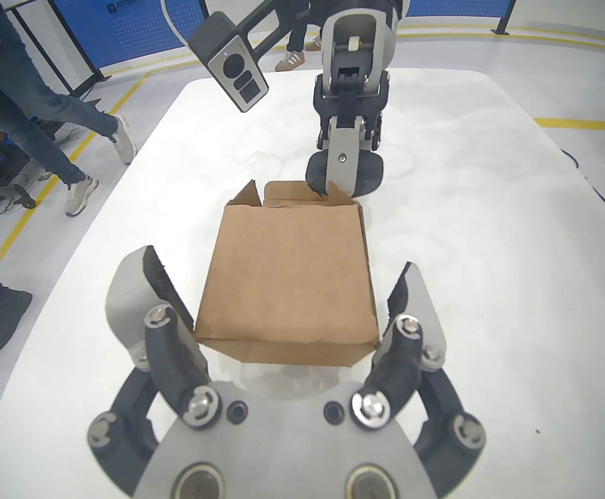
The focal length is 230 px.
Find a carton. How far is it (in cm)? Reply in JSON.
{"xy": [288, 265], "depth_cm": 11.1}
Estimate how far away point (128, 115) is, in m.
1.865
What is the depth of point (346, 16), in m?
0.134
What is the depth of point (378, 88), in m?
0.146
